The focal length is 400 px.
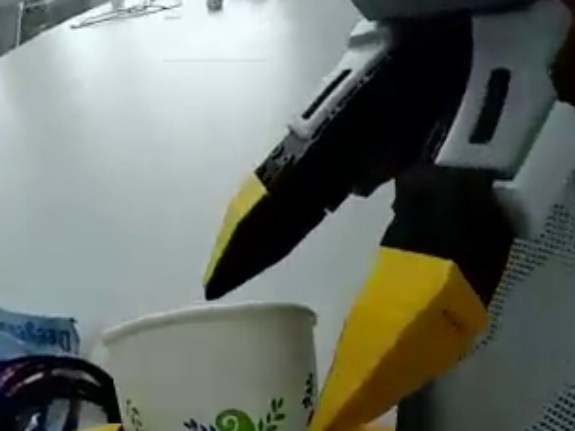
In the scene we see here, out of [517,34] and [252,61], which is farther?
[252,61]

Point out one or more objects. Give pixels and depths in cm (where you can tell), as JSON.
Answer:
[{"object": "coiled black cable", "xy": [40, 399]}, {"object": "white table", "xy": [82, 144], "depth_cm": 48.8}]

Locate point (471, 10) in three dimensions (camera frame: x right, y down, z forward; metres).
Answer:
(0.058, -0.063, 0.101)

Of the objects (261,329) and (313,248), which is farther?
(313,248)

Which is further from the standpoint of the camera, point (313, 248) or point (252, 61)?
point (252, 61)

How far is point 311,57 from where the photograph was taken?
73.2 cm

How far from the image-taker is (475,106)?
92 millimetres

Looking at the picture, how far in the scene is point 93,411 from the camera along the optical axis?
0.716 ft

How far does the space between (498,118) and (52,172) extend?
0.49m

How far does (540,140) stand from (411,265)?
0.04 metres

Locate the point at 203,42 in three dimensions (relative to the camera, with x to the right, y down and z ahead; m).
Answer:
(-0.178, -0.398, 0.838)

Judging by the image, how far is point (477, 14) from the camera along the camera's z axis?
0.10 metres

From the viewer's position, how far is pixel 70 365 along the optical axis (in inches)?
8.73

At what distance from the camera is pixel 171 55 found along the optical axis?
0.78 meters

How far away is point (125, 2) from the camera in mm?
1494

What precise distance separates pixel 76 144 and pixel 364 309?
52.3 cm

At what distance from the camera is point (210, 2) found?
3.879 ft

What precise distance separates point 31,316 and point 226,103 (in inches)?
16.41
